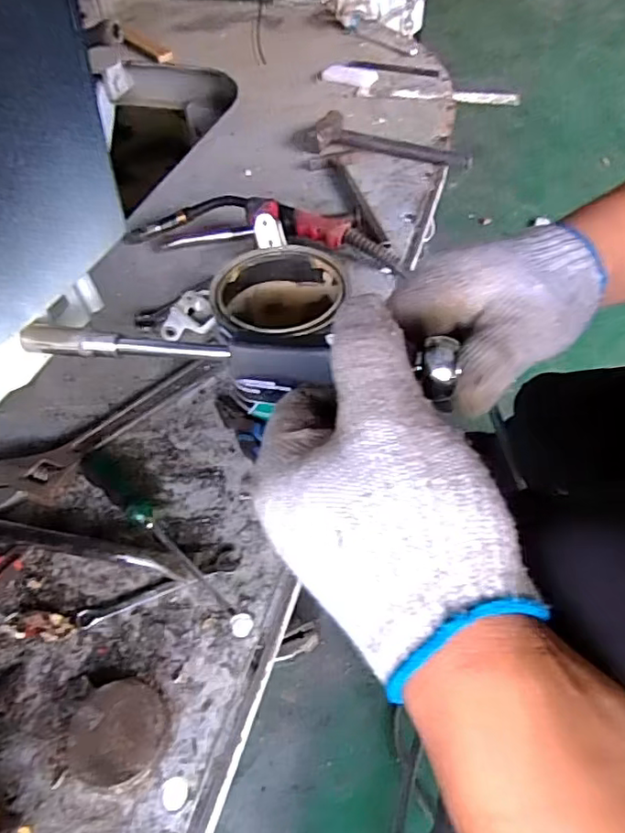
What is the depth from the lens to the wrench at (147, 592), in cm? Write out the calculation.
Opposite edges: (79, 626), (234, 558)
Real size across the line of sight ≈ 17.1 cm
Apparent size = √((234 − 79)² + (626 − 558)²) = 169 px
Focal length ≈ 580 px
Distance = focal length × real size ÷ apparent size = 580 × 17.1 ÷ 169 = 58.7 cm
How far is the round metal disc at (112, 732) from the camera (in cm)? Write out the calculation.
Opposite edges: (116, 680), (116, 787)
Real size across the line of sight ≈ 9.2 cm
Apparent size = 787 − 680 = 107 px
Distance = focal length × real size ÷ apparent size = 580 × 9.2 ÷ 107 = 49.9 cm
